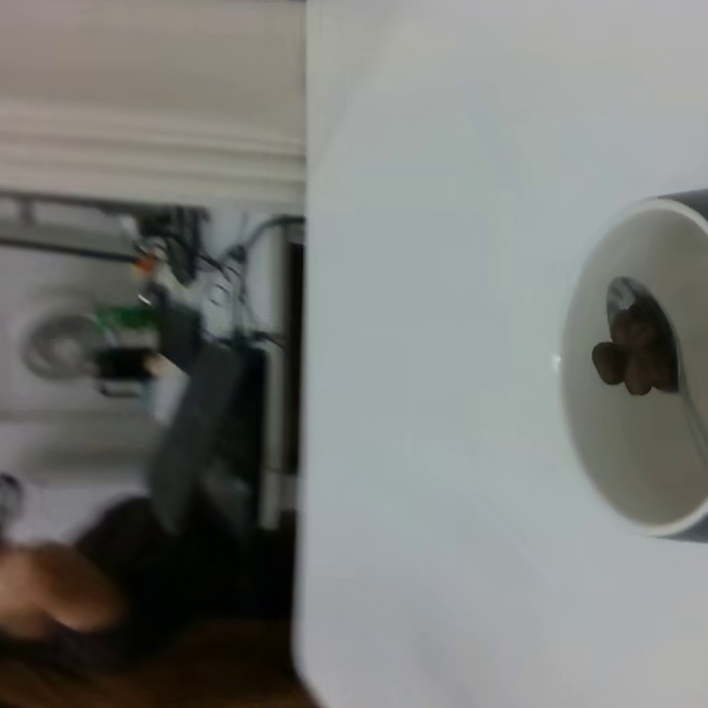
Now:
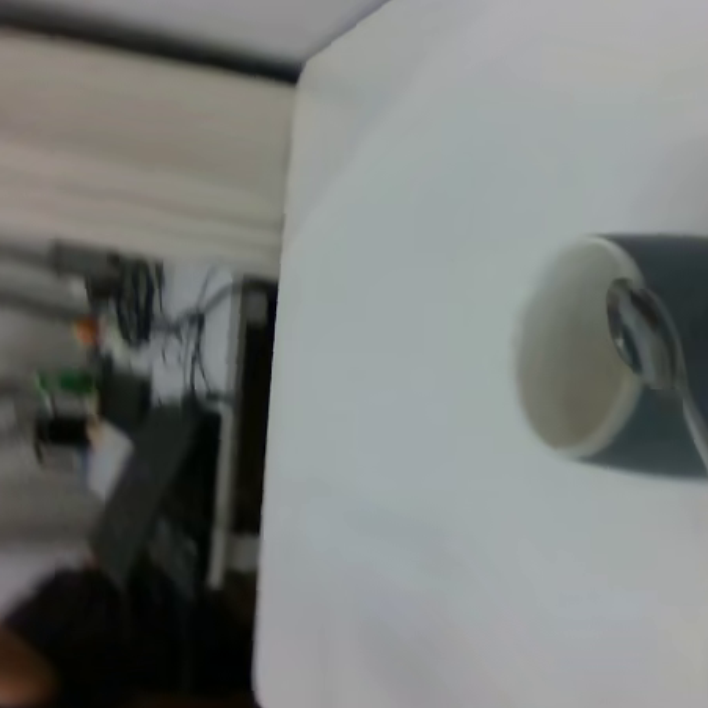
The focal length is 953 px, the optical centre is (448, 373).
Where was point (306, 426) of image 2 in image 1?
[340, 384]
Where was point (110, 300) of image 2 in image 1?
[159, 237]
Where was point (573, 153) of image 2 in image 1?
[631, 66]
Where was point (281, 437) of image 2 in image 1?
[316, 393]
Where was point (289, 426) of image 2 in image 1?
[323, 382]
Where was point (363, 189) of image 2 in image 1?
[388, 114]
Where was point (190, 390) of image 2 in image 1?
[238, 327]
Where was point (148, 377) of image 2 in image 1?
[199, 313]
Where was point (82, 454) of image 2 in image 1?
[144, 384]
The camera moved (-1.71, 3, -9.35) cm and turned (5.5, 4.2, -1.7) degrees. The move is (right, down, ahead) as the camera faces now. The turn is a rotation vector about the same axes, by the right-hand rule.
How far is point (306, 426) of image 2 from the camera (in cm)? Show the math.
Match in image 1: (340, 384)
Lens distortion: small
Corrected for the turn = (340, 384) rotated by (-5.5, -4.2, 1.7) degrees = (266, 472)
Parallax in y = 472 - 426 = 46 px
Pixels from centre = 472 - 373 = 99 px
Depth = (focal length * move down - pixels from centre * move ahead) / parallax = (953 * 3 - 99 * (-9.35)) / 46 = (2859 - (-925.65)) / 46 = 3784.65 / 46 = 82.3 cm
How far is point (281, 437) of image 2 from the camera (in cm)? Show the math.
Match in image 1: (316, 393)
Lens distortion: small
Corrected for the turn = (316, 393) rotated by (-5.5, -4.2, 1.7) degrees = (241, 481)
Parallax in y = 481 - 437 = 44 px
Pixels from centre = 481 - 373 = 108 px
Depth = (focal length * move down - pixels from centre * move ahead) / parallax = (953 * 3 - 108 * (-9.35)) / 44 = (2859 - (-1009.8)) / 44 = 3868.8 / 44 = 87.9 cm
